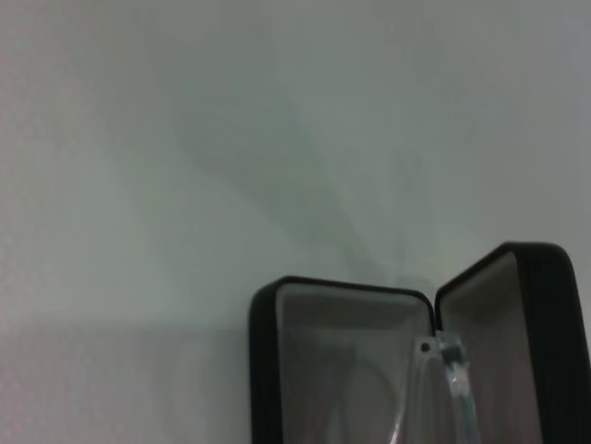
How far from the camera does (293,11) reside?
0.834ft

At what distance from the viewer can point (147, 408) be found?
0.195m

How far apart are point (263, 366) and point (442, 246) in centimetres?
8.2

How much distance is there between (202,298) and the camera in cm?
21.0

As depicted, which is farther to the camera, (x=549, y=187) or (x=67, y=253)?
(x=549, y=187)

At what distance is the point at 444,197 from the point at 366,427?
0.292ft

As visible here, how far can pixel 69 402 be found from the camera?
0.614 ft

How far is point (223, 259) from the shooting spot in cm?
21.6

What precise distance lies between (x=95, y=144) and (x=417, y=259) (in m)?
0.112

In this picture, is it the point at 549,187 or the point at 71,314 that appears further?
the point at 549,187

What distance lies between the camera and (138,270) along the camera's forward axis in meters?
0.203

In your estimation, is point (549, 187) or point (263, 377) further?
point (549, 187)

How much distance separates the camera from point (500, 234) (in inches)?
10.70

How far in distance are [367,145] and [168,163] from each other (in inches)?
2.87

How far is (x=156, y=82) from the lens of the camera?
22.1 cm

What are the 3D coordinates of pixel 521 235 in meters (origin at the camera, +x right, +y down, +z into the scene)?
(0.084, 0.005, 0.277)

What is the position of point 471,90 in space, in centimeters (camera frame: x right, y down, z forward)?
(6.8, -5.1, 28.7)

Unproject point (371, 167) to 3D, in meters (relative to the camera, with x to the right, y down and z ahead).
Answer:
(0.026, -0.019, 0.251)

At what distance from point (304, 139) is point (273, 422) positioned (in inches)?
3.57

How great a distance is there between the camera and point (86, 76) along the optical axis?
8.32 inches

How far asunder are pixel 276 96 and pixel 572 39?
0.530ft
